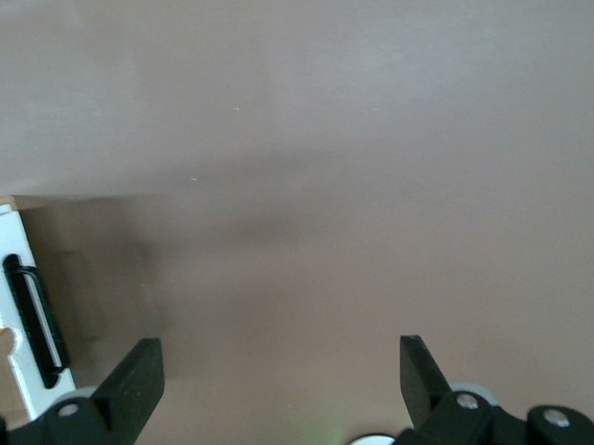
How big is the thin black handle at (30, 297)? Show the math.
True size ≈ 19.0 cm
Endpoints: (16, 254), (58, 376)
Size in pixels = sqrt((58 - 16)^2 + (376 - 254)^2) = 129 px
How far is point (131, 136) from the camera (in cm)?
65.9
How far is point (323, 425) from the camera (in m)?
0.753
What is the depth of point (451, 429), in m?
0.094
